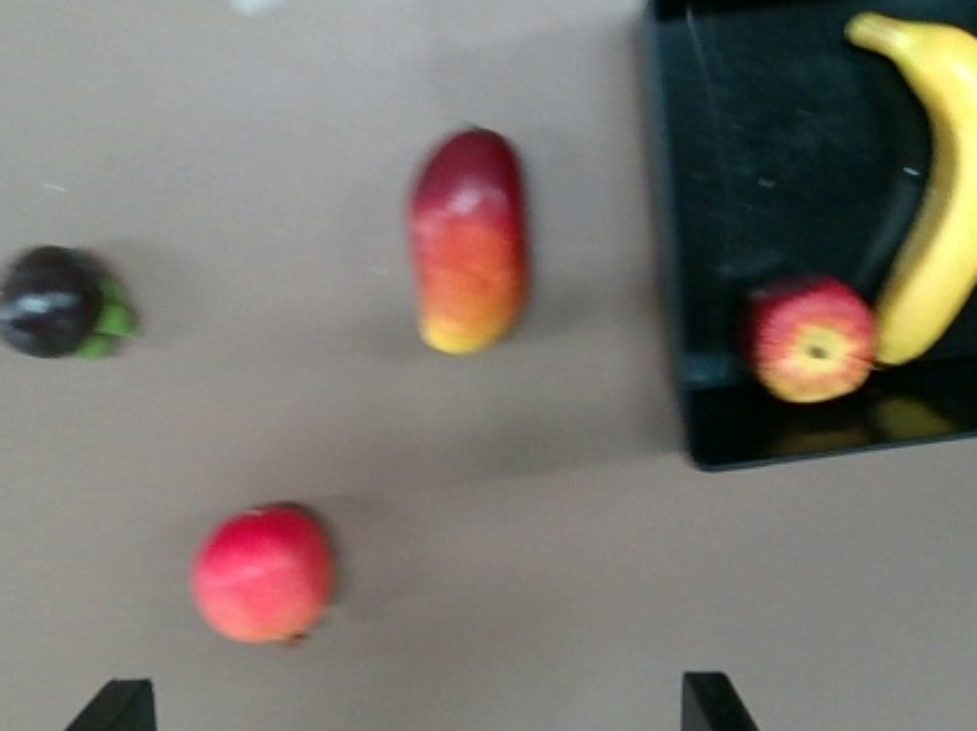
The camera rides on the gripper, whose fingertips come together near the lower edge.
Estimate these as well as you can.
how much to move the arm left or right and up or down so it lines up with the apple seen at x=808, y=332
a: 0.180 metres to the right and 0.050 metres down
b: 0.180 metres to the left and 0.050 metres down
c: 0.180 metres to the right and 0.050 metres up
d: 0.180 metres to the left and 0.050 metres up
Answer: c
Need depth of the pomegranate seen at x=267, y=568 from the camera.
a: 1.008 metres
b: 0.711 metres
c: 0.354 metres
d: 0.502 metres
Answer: d
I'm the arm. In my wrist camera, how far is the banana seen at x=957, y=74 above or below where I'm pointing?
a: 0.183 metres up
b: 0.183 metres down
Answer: a
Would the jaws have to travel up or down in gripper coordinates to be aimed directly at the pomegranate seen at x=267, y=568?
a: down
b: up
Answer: a
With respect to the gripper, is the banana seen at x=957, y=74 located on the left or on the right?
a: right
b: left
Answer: a
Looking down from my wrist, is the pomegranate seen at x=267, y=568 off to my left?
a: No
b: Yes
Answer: b
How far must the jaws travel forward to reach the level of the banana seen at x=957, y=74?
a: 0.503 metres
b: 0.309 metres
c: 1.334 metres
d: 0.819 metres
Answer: b
